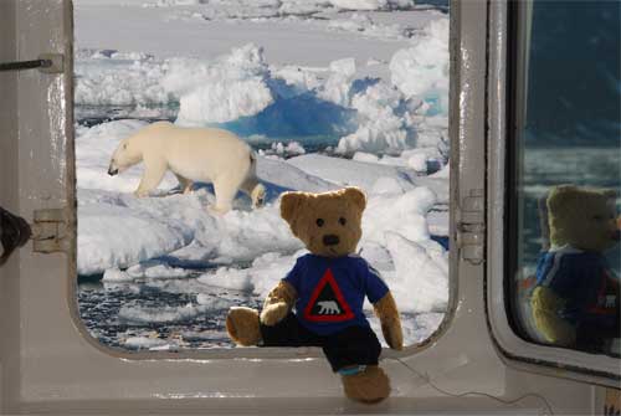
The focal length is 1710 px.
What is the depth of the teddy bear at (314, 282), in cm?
268.4
